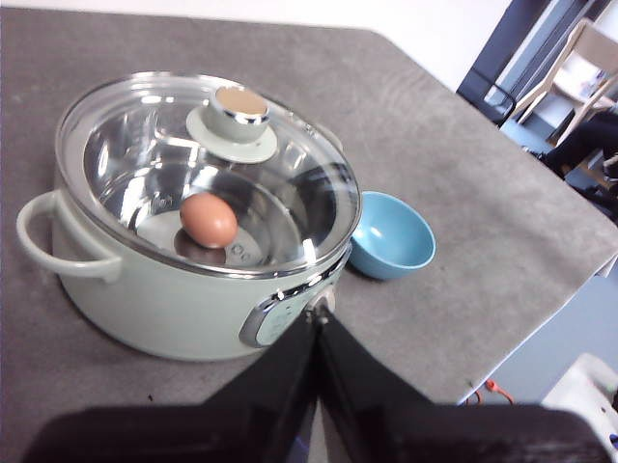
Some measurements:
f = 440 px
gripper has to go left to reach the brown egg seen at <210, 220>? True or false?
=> True
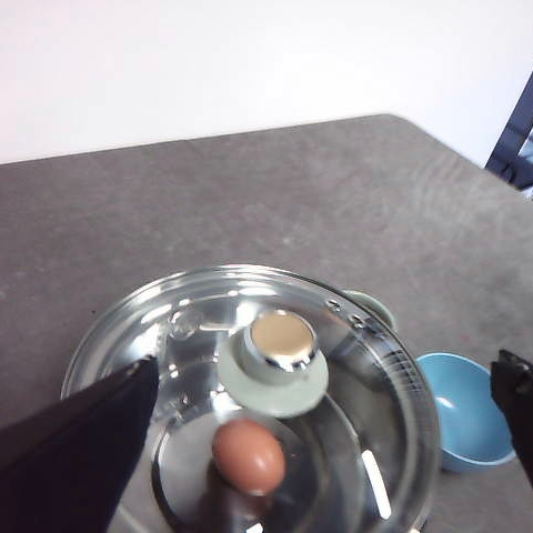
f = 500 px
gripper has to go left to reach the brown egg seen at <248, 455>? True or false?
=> True
